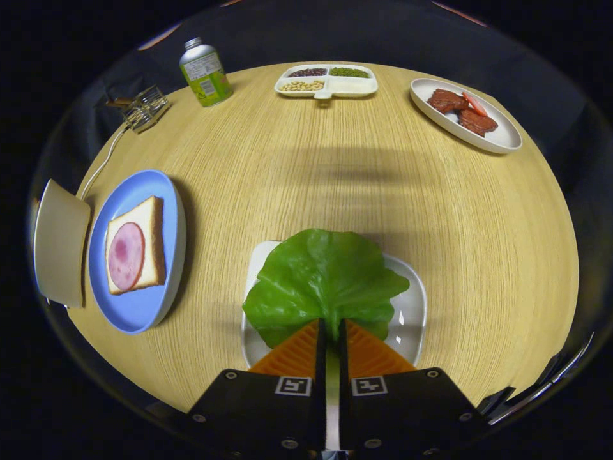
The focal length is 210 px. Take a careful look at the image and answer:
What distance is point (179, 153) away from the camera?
24.6 centimetres

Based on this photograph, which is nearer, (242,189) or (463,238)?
(463,238)

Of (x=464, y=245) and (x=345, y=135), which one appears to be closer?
(x=464, y=245)

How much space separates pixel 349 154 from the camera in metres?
0.200

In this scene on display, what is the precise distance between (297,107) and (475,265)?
304mm

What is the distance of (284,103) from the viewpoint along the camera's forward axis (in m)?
0.250

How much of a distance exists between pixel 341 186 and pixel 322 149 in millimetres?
56

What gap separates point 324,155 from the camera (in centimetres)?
20.3

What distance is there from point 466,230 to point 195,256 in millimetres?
264

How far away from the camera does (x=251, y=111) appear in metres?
0.253

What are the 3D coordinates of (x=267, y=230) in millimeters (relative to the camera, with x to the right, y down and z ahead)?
(-35, 0, 183)

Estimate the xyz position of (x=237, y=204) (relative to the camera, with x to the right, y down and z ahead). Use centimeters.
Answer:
(-6.8, -2.9, 19.7)

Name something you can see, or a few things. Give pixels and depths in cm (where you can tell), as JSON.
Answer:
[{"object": "white tray", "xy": [409, 313], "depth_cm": 13.8}, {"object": "small wire rack", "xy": [145, 108]}, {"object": "green bottle", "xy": [205, 79]}, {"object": "beige toaster", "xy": [60, 243]}, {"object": "green lettuce leaf", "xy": [322, 279], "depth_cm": 14.2}, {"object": "blue plate", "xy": [139, 300]}]

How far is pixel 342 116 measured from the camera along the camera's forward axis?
224 millimetres

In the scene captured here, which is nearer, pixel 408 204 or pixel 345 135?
pixel 408 204

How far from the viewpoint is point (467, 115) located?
0.191 metres

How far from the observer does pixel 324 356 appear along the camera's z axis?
9.1 centimetres

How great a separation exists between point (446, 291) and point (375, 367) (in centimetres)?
11.1
